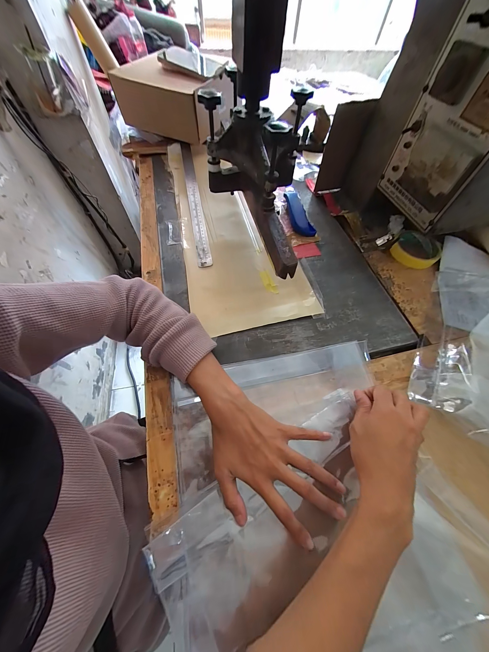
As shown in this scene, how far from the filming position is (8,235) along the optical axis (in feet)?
2.179

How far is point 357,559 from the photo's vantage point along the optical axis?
163 mm

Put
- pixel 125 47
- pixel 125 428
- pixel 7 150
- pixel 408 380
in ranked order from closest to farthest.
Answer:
pixel 408 380 → pixel 125 428 → pixel 7 150 → pixel 125 47

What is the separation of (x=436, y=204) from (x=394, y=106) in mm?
207

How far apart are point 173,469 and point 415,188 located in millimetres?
548

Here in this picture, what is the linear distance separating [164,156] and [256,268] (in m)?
0.477

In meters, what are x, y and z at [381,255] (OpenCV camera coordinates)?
(0.284, -0.146, 0.443)

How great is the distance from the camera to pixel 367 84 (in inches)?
34.89

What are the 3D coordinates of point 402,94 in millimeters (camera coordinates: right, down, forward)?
(267, -392, 361)

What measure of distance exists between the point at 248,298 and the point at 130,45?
1.792 metres

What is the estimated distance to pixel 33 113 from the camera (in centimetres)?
77.5

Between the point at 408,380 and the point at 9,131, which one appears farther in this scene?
the point at 9,131

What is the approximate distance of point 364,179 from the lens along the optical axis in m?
0.470

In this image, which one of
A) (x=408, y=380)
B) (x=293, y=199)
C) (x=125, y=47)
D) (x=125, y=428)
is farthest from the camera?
(x=125, y=47)

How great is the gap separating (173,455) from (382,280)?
45.7cm

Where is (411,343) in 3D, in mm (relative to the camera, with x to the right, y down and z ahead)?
(272, 28, 346)

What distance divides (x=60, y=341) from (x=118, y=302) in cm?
7.3

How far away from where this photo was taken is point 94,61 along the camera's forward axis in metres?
1.018

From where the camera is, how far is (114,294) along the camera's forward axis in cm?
27.1

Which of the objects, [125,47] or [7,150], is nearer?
[7,150]

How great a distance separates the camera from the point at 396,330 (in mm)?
357

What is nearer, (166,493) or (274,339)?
(166,493)

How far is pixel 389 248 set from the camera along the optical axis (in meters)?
0.437
